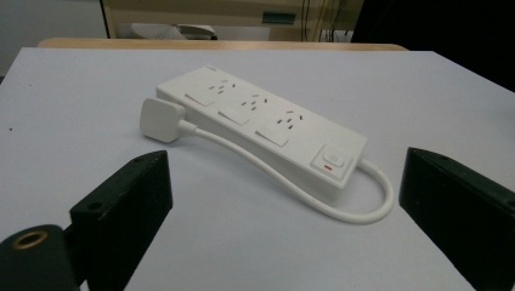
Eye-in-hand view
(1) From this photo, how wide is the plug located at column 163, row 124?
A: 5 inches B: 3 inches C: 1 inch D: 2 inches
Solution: D: 2 inches
